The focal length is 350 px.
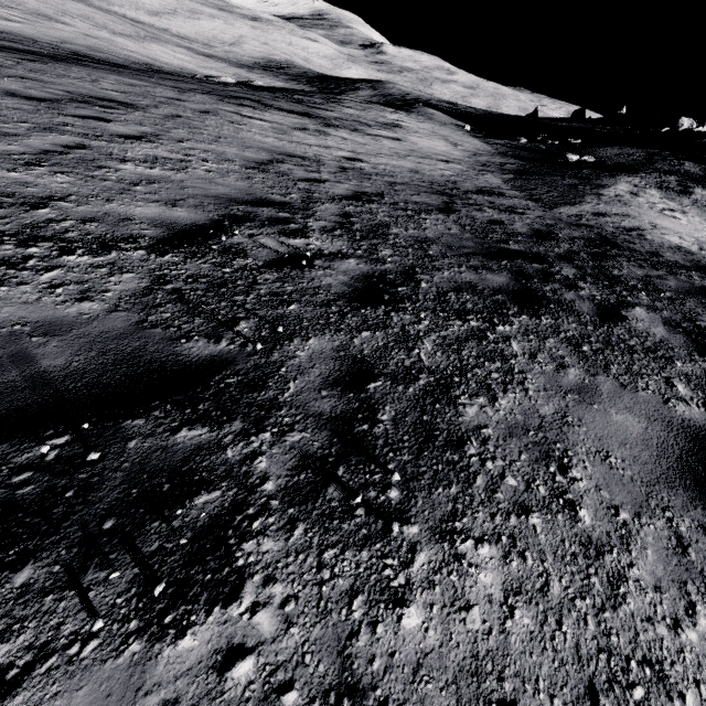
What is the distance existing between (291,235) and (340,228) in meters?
0.97

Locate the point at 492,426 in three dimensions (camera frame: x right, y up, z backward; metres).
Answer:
(0.97, -0.51, -2.45)

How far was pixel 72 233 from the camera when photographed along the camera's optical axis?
3.44 metres

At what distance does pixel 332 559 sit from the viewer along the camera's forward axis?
1.55m

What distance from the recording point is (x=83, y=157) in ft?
16.4

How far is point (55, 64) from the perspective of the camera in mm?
9070

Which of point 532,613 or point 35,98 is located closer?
point 532,613

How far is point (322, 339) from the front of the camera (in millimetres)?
2930

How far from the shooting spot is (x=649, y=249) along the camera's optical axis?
8805 mm

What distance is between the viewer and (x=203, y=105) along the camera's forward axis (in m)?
10.1

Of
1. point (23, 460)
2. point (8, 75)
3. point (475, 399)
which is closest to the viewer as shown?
point (23, 460)

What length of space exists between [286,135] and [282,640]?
11.7 meters

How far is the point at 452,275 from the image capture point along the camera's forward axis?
471cm

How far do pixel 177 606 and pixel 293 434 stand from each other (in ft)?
3.08

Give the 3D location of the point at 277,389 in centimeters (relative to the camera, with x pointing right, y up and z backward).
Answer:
(-50, -25, -235)

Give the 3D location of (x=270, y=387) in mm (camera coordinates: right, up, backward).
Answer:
(-549, -232, -2357)

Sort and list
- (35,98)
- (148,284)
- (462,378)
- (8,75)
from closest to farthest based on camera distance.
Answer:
(462,378) → (148,284) → (35,98) → (8,75)

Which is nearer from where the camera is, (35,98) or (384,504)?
(384,504)

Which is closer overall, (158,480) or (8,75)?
(158,480)

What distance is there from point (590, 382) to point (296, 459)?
2.75 metres

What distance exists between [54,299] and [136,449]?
1701mm

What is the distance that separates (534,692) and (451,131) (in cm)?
3006

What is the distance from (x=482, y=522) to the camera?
1.84 meters
